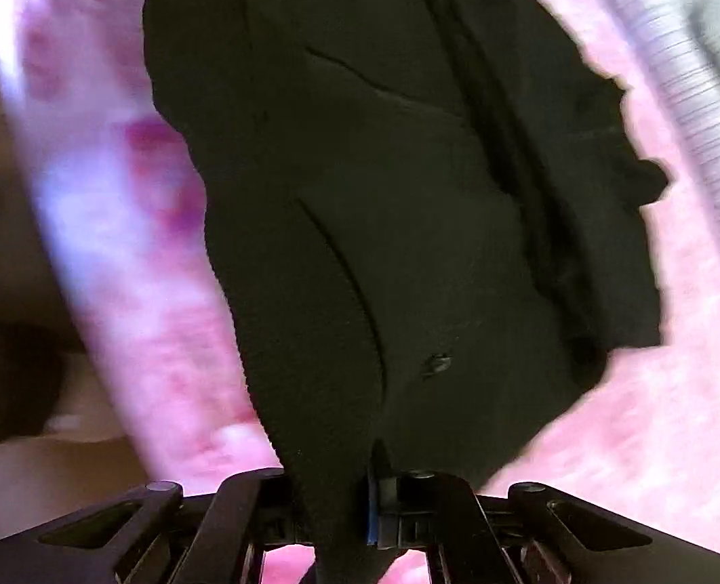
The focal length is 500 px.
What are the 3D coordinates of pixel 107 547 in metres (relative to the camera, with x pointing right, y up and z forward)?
(-0.038, -0.038, 0.061)

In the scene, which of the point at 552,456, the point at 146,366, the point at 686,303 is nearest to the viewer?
the point at 146,366

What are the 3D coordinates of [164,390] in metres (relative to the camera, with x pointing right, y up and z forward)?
(-0.103, -0.051, 0.247)

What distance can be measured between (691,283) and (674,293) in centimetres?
6.8

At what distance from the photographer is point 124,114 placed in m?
0.270

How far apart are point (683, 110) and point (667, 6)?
0.653 ft

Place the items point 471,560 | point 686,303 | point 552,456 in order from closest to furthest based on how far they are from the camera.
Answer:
point 471,560
point 552,456
point 686,303

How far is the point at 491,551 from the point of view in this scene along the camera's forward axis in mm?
65

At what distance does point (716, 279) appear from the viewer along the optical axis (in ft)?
2.048

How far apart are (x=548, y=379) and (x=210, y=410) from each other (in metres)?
0.252

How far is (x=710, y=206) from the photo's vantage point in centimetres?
67.8

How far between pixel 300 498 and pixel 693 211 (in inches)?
29.98

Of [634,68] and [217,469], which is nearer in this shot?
[217,469]

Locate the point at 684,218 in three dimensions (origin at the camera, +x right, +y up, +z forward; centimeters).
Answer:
(46.3, 11.3, 60.6)

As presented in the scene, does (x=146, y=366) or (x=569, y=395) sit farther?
(x=569, y=395)

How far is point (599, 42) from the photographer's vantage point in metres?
0.621

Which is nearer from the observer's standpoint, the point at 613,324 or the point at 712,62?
the point at 613,324

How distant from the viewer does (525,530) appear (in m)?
0.076

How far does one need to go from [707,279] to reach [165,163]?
703 millimetres

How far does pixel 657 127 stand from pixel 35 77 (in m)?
0.772

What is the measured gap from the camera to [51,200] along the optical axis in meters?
0.245

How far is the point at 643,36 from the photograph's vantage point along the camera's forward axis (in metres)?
0.692

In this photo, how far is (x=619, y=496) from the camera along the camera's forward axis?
1.321 ft
